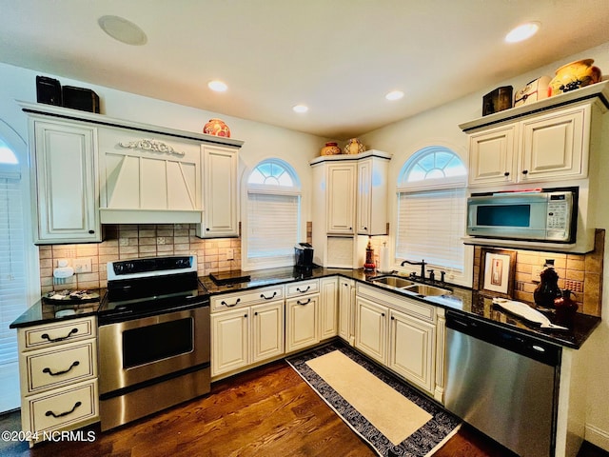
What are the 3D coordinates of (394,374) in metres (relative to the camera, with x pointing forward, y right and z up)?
(2.55, 0.90, -1.47)

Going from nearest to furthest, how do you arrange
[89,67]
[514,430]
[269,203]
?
[514,430]
[89,67]
[269,203]

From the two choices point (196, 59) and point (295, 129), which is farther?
point (295, 129)

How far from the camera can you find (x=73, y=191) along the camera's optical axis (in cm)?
209

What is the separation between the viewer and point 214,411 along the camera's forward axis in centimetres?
213

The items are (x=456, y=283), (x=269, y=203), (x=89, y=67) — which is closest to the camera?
(x=89, y=67)

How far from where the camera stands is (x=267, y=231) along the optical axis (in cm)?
343

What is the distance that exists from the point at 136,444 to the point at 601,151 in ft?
12.9

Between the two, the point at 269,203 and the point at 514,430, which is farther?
the point at 269,203

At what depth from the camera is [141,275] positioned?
2.43 metres

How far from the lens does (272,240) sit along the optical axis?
3.47 m

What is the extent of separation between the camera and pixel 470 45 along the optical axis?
5.75ft

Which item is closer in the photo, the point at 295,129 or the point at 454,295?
the point at 454,295

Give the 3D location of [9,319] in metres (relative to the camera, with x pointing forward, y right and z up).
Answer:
(2.13, -2.48, -0.76)

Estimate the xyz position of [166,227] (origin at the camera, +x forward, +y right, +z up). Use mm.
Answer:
(2699, -1463, 15)

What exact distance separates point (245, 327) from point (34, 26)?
2705 millimetres

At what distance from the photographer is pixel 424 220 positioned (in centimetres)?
297

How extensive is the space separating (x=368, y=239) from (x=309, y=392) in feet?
6.40

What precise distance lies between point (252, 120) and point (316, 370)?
3014 mm

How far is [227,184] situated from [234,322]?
1430mm

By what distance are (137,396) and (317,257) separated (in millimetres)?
2378

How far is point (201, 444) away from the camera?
183 centimetres

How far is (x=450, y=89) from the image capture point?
238 centimetres
